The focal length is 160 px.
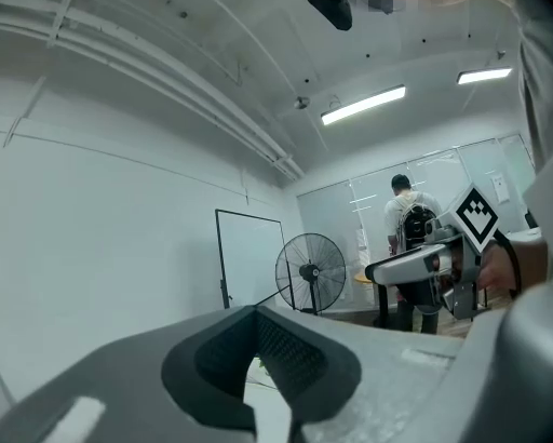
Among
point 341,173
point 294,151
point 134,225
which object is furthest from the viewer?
point 294,151

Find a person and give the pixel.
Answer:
(394, 211)

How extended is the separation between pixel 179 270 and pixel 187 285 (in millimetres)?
141

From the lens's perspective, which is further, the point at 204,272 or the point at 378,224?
the point at 378,224

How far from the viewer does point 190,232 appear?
1275mm

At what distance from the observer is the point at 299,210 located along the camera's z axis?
3.12 m

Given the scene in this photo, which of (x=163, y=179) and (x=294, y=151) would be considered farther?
(x=294, y=151)

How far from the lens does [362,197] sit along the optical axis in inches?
105.57

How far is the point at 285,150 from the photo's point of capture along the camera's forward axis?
3.18m

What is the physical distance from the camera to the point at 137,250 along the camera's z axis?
2.790 feet

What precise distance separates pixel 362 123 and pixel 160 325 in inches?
158.29

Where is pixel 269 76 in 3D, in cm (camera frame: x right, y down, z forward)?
(-3.0, -208.0, 189.7)

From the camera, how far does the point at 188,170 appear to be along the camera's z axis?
1.40 meters

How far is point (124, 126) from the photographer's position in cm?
87.2

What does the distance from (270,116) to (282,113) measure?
43.2cm

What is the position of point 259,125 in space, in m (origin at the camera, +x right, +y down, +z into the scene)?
(-0.247, -1.631, 2.541)

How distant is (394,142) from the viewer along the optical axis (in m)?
2.49

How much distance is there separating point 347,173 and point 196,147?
2481mm
